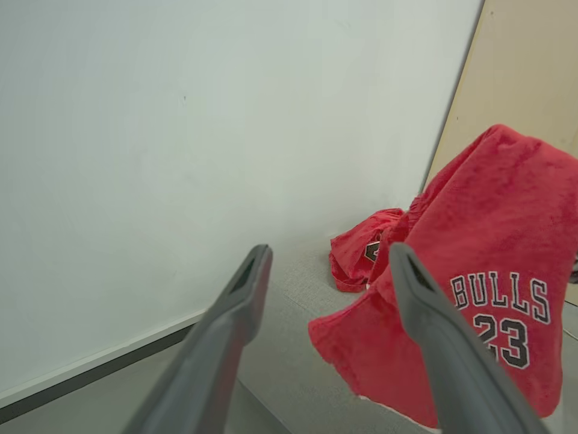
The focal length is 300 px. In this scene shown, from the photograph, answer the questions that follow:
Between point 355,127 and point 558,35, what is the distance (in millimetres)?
864

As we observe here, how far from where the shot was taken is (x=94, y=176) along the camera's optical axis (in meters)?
0.53

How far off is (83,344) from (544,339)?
764 millimetres

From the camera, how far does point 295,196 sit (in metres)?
0.93

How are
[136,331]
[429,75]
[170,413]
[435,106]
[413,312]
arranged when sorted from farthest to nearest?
[435,106], [429,75], [136,331], [413,312], [170,413]

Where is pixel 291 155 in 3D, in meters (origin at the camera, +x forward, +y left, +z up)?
(0.846, -0.008, 0.173)

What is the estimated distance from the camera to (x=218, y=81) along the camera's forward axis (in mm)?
627

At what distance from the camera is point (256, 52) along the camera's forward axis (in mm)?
661

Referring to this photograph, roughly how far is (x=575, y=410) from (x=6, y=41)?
1.38m

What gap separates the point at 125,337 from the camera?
684 millimetres

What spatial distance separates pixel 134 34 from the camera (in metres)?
0.50

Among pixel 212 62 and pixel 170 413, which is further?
pixel 212 62

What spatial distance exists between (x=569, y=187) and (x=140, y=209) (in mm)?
647

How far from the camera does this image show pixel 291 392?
0.48 metres

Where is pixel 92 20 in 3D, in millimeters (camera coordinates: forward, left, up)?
(460, 289, 289)

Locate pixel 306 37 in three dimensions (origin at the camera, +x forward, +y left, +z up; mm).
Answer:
(737, -45, 444)

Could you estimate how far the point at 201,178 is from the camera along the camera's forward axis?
68.2 cm

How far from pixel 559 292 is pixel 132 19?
644 mm

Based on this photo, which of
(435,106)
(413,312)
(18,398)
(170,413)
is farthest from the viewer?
(435,106)

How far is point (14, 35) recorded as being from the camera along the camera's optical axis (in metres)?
0.41

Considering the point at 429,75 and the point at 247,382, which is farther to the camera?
the point at 429,75

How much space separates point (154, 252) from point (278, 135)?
1.352 feet

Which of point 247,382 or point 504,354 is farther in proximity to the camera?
point 247,382
